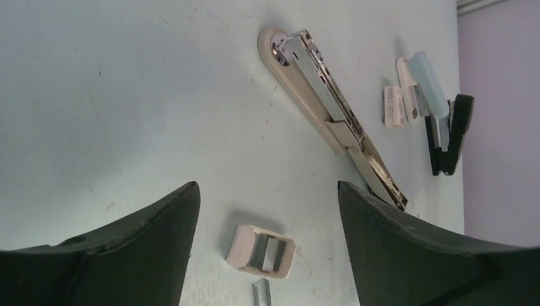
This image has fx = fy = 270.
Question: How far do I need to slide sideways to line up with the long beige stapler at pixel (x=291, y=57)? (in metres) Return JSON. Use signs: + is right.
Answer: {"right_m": 0.019}

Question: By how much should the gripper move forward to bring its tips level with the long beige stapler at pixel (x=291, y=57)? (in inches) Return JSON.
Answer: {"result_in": 5.1}

